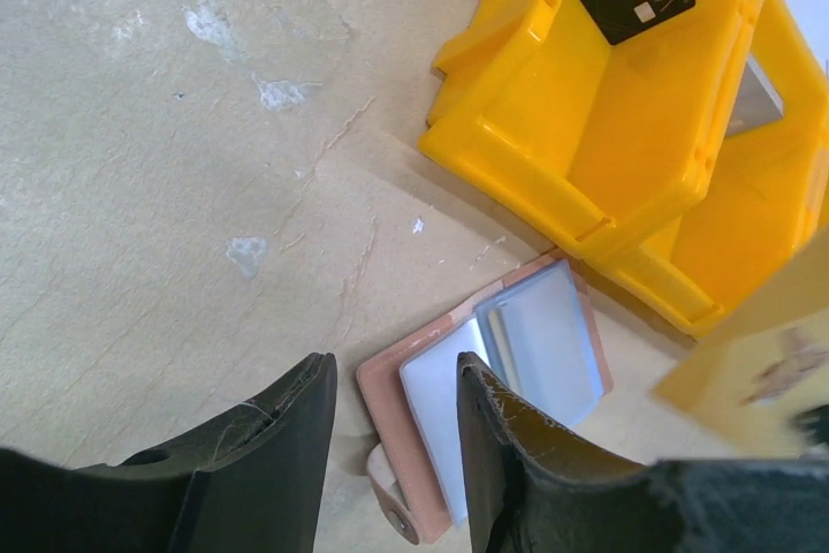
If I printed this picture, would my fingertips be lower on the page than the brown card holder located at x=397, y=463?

no

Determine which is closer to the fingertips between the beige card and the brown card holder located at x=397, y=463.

the brown card holder

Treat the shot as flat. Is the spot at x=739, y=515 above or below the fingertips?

below

